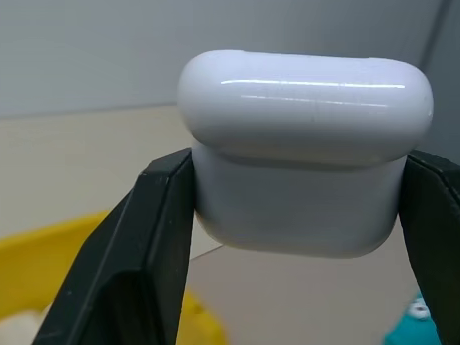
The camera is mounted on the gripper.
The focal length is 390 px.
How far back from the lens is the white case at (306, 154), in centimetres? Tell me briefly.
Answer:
From where the picture was taken, the white case at (306, 154) is about 7.9 cm away.
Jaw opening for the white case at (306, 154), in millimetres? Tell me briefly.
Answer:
The span of the white case at (306, 154) from edge to edge is 47 mm.
